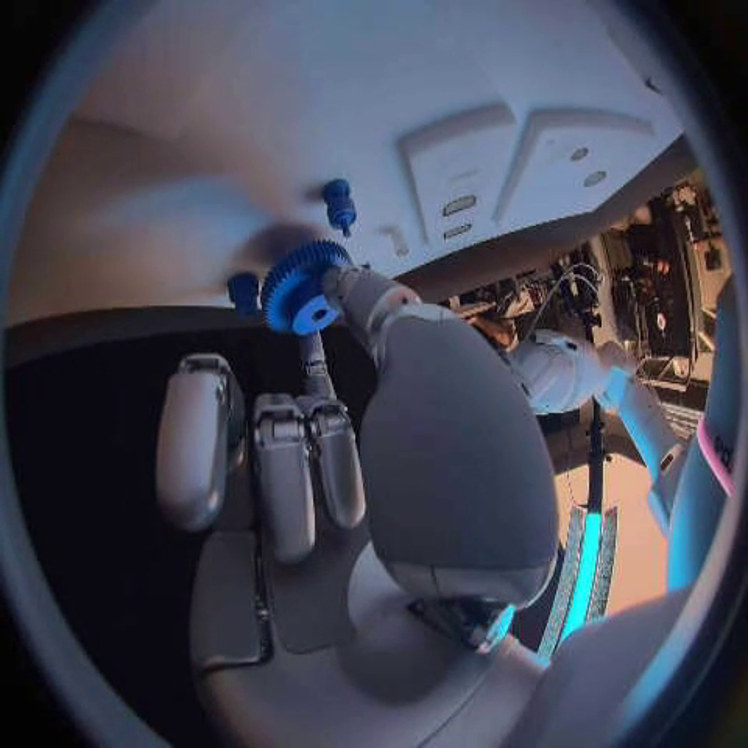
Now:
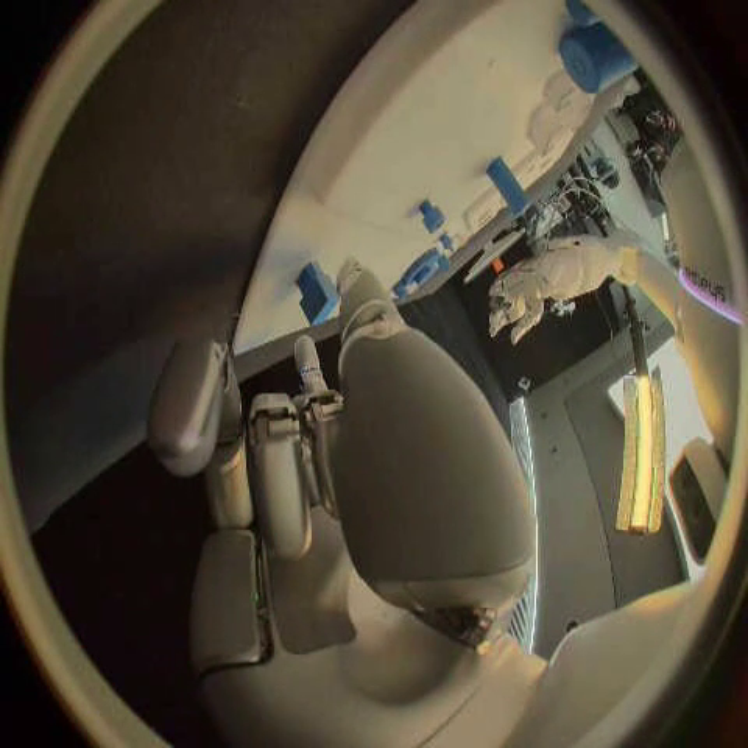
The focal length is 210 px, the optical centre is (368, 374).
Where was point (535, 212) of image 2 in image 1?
[511, 290]
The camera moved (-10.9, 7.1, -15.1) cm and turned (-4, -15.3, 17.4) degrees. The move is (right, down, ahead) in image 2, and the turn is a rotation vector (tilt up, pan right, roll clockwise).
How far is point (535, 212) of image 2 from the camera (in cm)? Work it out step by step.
Match in image 1: (511, 290)
Lens distortion: too large to triangulate
Depth by eye: about 97.5 cm
